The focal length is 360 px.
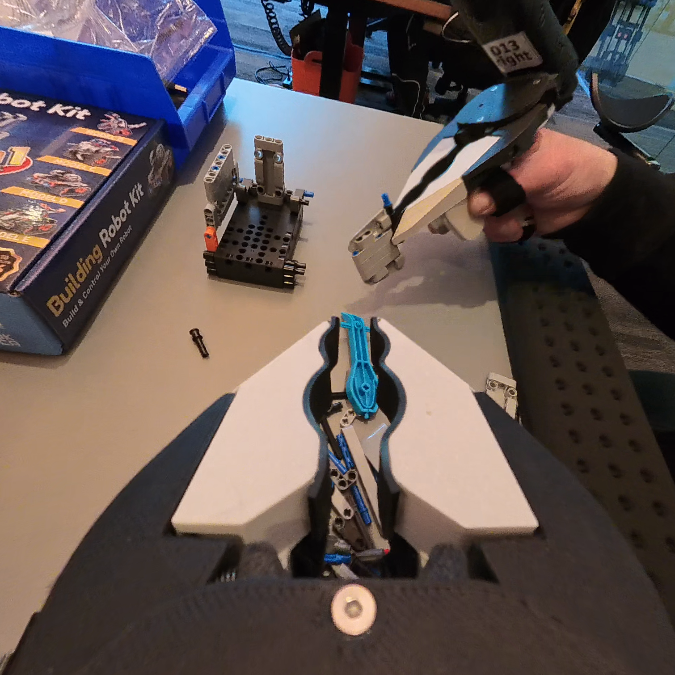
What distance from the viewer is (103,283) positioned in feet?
0.958

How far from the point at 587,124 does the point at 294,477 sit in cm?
358.1

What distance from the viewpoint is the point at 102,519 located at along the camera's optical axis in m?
0.065

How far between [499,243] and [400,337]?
32.0cm

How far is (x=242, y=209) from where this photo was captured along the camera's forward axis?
1.118 feet

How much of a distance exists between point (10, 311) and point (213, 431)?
0.218 metres

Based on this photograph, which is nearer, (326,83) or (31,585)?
(31,585)

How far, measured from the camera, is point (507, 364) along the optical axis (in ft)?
0.992

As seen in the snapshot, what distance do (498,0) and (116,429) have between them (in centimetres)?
36.3

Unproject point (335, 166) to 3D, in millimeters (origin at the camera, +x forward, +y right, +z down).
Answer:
(452, 1, -205)

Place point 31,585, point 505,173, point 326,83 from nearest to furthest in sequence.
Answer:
point 31,585 < point 505,173 < point 326,83

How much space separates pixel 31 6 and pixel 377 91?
2.474 metres

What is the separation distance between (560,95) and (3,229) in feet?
1.310

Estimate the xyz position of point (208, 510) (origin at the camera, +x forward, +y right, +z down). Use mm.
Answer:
(65, -23, 32)

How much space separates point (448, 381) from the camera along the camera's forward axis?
97 millimetres

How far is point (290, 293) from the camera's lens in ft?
1.053

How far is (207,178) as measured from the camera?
11.11 inches

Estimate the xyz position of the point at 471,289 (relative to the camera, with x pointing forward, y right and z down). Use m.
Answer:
(0.353, 0.135, -0.046)

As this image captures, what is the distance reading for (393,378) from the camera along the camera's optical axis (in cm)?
9.8

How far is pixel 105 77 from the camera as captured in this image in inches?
13.10

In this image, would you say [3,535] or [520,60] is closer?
[3,535]

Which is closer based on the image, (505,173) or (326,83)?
(505,173)

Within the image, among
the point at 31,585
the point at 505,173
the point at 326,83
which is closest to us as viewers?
the point at 31,585
